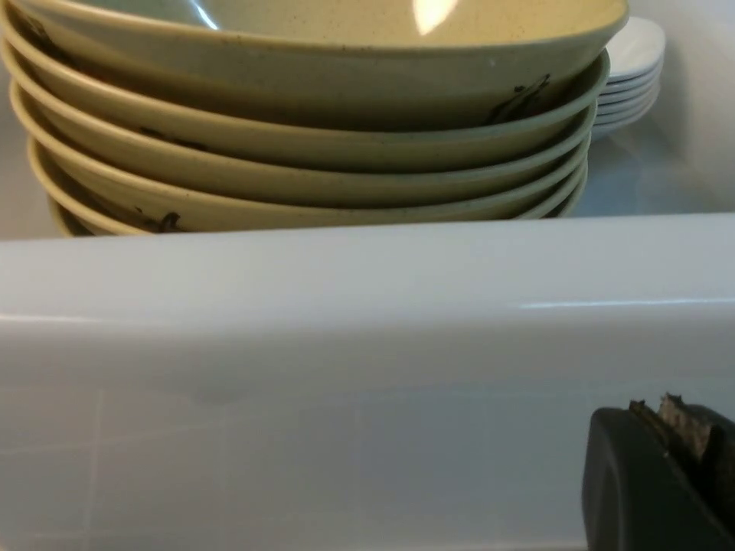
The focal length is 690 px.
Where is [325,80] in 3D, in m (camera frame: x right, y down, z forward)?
(-0.010, -0.047, 0.169)

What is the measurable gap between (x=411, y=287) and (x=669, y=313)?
42 millimetres

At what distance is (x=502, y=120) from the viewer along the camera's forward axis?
19.2 centimetres

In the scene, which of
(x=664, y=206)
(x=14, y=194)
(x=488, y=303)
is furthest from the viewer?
(x=664, y=206)

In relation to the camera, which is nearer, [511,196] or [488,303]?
[488,303]

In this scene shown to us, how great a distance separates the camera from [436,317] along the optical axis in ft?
0.358

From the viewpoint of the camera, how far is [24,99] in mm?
214

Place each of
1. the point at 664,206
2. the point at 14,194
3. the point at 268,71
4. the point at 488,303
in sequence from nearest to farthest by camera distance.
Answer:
1. the point at 488,303
2. the point at 268,71
3. the point at 14,194
4. the point at 664,206

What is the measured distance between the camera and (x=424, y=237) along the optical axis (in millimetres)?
125

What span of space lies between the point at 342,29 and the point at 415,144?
0.191 m

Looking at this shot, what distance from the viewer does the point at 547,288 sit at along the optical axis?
113 millimetres

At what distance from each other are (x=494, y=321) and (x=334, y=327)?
26 mm

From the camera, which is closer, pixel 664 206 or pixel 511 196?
pixel 511 196

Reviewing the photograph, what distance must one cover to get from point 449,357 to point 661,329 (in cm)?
3.4

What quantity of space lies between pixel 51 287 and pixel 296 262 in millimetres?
41

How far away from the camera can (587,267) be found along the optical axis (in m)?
0.117

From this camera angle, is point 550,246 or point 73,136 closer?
point 550,246

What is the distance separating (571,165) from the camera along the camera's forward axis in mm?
218

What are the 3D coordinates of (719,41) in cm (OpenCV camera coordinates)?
(21.1, -14.1, 41.3)

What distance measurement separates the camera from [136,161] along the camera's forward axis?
0.621ft

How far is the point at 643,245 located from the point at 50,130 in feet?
0.559

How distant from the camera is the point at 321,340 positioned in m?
0.110

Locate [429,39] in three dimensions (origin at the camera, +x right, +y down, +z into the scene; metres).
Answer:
(0.031, -0.115, 0.339)
